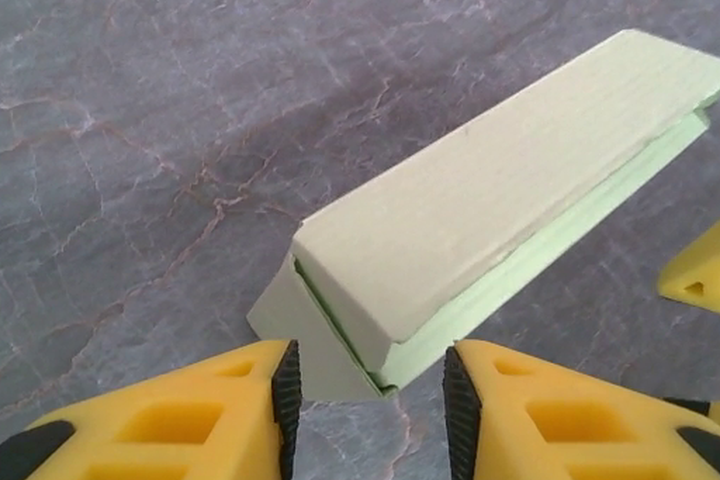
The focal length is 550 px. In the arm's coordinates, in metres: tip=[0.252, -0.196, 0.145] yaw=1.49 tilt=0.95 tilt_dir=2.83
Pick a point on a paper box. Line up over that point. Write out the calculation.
Paper box: pixel (402, 265)
Spot straight below the gripper: (271, 404)
Gap right in the image ~ 0.012 m
Gap up in the image ~ 0.023 m
Image right, in the arm's axes = (cos(yaw), sin(yaw)) = (cos(1.49), sin(1.49)) = (0.081, 0.997)
Image up, in the arm's axes = (-sin(yaw), cos(yaw)) = (-0.997, 0.081)
Move = gap right * image right + gap up * image up = 0.012 * (0.081, 0.997) + 0.023 * (-0.997, 0.081) = (-0.022, 0.014) m
New position = tip + move = (0.252, -0.196) + (-0.022, 0.014) = (0.230, -0.182) m
Distance to move = sqrt((-0.022)**2 + 0.014**2) = 0.026 m
Lined up to begin with (within 0.02 m)? 0.026 >= 0.02, so no
